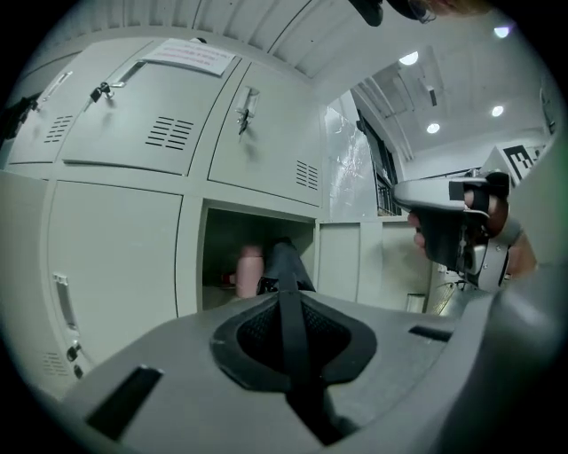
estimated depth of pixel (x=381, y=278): 222 millimeters
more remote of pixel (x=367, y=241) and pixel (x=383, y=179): Pixel (x=383, y=179)
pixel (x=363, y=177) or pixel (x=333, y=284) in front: Pixel (x=333, y=284)
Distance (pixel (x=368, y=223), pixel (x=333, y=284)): 155 millimeters
